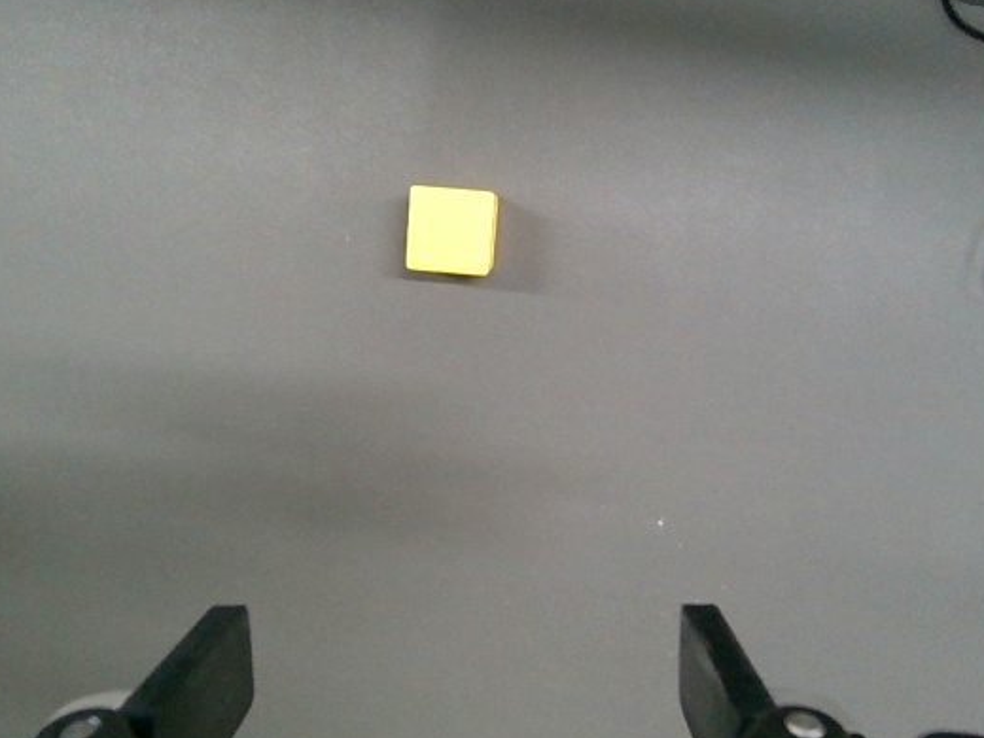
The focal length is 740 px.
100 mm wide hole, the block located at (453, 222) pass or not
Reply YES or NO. YES
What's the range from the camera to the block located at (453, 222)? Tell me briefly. The distance from the camera to the block located at (453, 222) is 436 mm.
